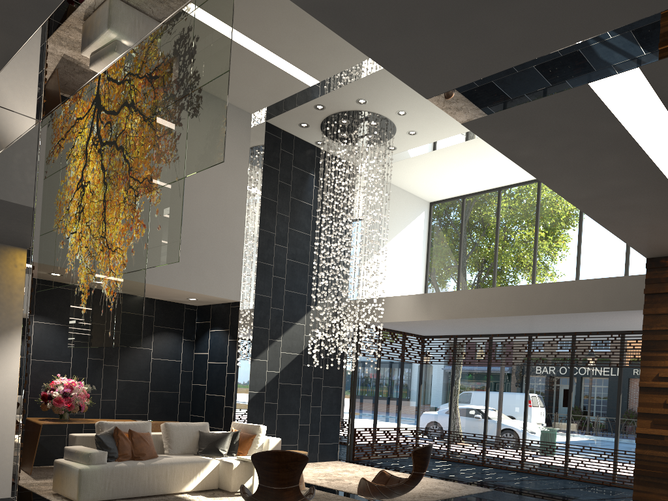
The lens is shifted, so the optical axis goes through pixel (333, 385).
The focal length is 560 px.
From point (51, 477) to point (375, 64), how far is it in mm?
7170

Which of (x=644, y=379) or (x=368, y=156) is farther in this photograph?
(x=368, y=156)

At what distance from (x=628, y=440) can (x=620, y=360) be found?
142 centimetres

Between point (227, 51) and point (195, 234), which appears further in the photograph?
point (195, 234)

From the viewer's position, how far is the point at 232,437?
7.78 m

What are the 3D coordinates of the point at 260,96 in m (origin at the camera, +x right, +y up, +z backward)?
(-1.15, 4.53, -8.82)

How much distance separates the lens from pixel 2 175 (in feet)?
9.69

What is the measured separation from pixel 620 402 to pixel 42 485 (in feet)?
30.7

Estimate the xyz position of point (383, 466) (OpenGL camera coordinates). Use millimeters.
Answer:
(952, -1567, -10869)

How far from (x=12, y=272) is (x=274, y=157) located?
759 centimetres

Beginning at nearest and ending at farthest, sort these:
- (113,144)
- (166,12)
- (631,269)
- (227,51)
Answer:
(166,12) → (227,51) → (113,144) → (631,269)

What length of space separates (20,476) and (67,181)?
4.26 metres

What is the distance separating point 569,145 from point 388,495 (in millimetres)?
3919

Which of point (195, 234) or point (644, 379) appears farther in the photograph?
point (195, 234)

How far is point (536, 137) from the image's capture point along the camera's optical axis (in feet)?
9.54

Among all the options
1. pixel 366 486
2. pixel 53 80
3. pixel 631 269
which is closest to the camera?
pixel 53 80

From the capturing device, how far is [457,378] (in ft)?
40.9

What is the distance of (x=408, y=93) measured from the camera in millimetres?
8450

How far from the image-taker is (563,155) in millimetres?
3097

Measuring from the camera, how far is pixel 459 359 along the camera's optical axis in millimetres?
12355

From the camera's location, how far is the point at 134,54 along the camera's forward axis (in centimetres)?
438

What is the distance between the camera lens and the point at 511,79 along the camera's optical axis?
2.39 metres

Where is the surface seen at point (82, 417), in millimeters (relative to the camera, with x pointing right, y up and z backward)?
(-3961, -507, -8861)
